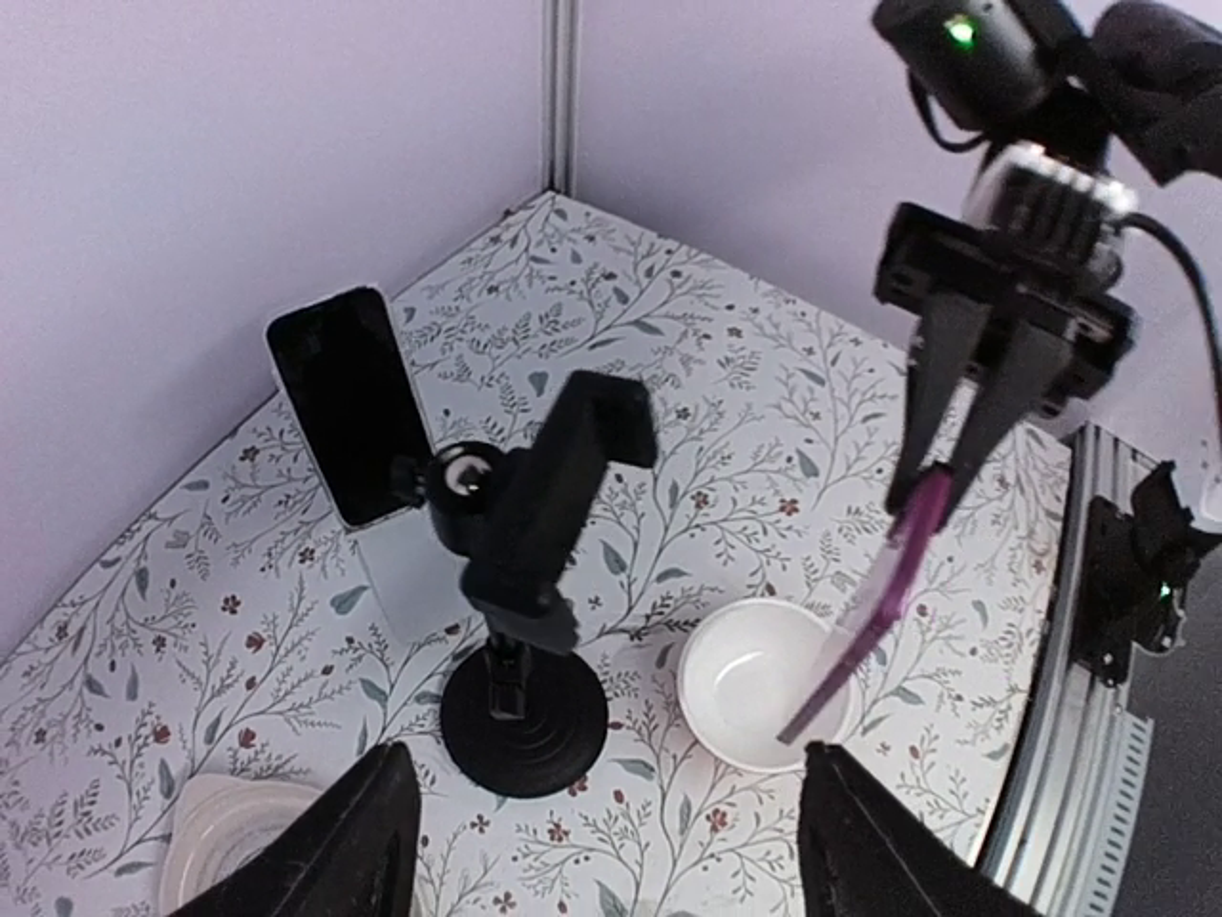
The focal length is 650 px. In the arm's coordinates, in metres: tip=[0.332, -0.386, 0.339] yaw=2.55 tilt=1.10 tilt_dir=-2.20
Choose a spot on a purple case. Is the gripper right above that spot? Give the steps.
Purple case: pixel (875, 612)
Spot straight below the gripper: (567, 853)
Error right in the image ~ 0.082 m
Error up in the image ~ 0.053 m
Image right, in the arm's axes = (cos(yaw), sin(yaw)) = (cos(2.55), sin(2.55)) = (-0.830, 0.558)
Image up, in the arm's axes = (-sin(yaw), cos(yaw)) = (-0.558, -0.830)
Move = error right * image right + error up * image up = 0.082 * (-0.830, 0.558) + 0.053 * (-0.558, -0.830) = (-0.098, 0.002) m
Target = tip + move = (0.332, -0.386) + (-0.098, 0.002) = (0.234, -0.384) m
Length of the move = sqrt((-0.098)**2 + 0.002**2) = 0.098 m
Lined up (within 0.02 m)? 0.098 >= 0.02, so no
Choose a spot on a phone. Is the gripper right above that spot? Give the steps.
Phone: pixel (346, 383)
Spot straight below the gripper: (567, 853)
Error right in the image ~ -0.136 m
Error up in the image ~ 0.226 m
Image right, in the arm's axes = (cos(yaw), sin(yaw)) = (cos(2.55), sin(2.55)) = (-0.830, 0.558)
Image up, in the arm's axes = (-sin(yaw), cos(yaw)) = (-0.558, -0.830)
Move = error right * image right + error up * image up = -0.136 * (-0.830, 0.558) + 0.226 * (-0.558, -0.830) = (-0.013, -0.263) m
Target = tip + move = (0.332, -0.386) + (-0.013, -0.263) = (0.319, -0.649) m
Length of the move = sqrt((-0.013)**2 + (-0.263)**2) = 0.263 m
Lined up (within 0.02 m)? 0.263 >= 0.02, so no
